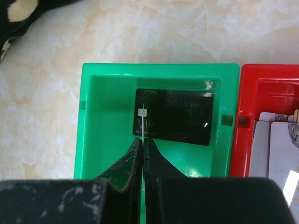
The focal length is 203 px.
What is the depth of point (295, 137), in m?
0.161
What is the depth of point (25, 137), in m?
0.308
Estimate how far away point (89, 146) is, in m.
0.170
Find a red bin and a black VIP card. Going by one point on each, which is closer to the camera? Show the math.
Red bin: pixel (250, 93), depth ≈ 11.7 cm
Black VIP card: pixel (181, 117), depth ≈ 20.8 cm
Compare the depths: 11.7 < 20.8
Closer: red bin
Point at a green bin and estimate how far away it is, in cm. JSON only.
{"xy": [105, 121], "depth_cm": 18.6}
